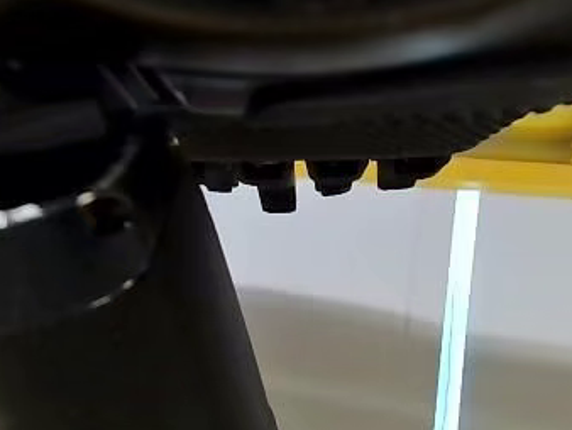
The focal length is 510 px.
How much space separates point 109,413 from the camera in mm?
60

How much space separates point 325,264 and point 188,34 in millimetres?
701

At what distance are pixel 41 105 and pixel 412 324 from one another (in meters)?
0.708

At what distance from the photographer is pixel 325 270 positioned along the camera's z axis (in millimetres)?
749

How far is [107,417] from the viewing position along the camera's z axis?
60 mm

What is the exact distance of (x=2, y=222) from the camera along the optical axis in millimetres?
54

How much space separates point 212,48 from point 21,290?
0.034 meters

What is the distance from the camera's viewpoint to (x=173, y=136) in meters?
0.065

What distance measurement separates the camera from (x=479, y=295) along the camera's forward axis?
718 mm

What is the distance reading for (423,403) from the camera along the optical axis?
684mm

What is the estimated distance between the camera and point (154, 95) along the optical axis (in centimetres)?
6.3

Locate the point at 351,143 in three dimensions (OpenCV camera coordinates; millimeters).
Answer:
(9, -10, 75)

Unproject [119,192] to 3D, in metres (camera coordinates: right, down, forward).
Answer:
(-0.018, -0.002, 0.055)

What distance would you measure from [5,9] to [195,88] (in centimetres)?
2.1

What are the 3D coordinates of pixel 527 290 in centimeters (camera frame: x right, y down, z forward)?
(33.8, 10.6, 71.1)

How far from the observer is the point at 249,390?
0.073 meters

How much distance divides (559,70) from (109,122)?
0.051 m

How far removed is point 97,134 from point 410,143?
0.042 metres
